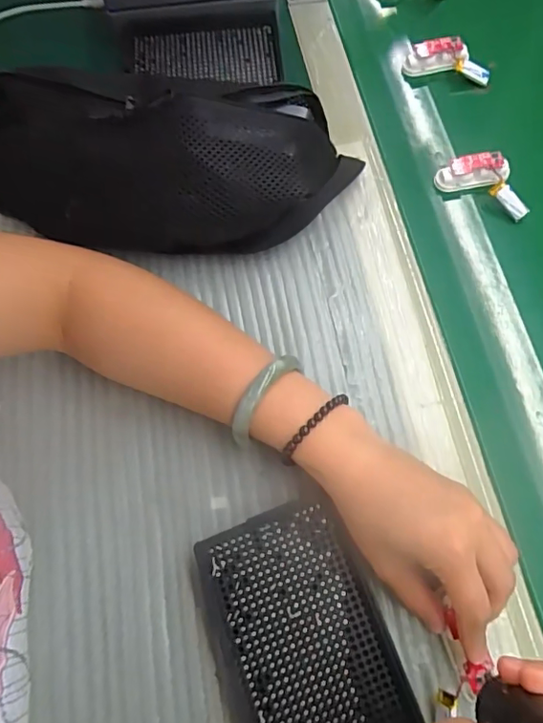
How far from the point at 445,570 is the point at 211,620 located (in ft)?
0.469

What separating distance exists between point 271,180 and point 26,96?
19.5cm

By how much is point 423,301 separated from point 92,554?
0.950 ft

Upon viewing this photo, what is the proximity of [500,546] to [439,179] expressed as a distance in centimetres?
29.1

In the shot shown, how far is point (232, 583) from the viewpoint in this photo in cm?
33.6

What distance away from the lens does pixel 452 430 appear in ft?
1.224

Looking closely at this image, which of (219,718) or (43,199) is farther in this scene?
(43,199)

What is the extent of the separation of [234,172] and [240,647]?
0.984 ft

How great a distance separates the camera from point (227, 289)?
413 millimetres

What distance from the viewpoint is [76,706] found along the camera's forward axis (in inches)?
13.30

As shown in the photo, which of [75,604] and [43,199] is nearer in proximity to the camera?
[75,604]

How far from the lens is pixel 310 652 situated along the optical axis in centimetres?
32.1

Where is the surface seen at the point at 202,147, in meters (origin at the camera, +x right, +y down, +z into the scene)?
(-0.047, -0.147, 0.361)

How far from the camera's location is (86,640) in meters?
0.348

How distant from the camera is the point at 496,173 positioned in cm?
42.2

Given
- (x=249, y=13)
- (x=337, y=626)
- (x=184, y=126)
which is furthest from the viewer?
(x=249, y=13)

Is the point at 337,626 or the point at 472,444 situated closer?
the point at 337,626

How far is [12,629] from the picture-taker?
0.887ft

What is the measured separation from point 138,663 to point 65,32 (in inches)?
20.75

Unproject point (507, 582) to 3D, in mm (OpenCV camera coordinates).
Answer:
(133, 123, 301)

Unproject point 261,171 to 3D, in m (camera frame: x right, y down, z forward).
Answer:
(-0.007, -0.135, 0.371)

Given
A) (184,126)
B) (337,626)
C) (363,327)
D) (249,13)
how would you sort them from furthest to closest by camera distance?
(249,13) > (363,327) > (184,126) > (337,626)

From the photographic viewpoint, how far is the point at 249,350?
0.345 meters
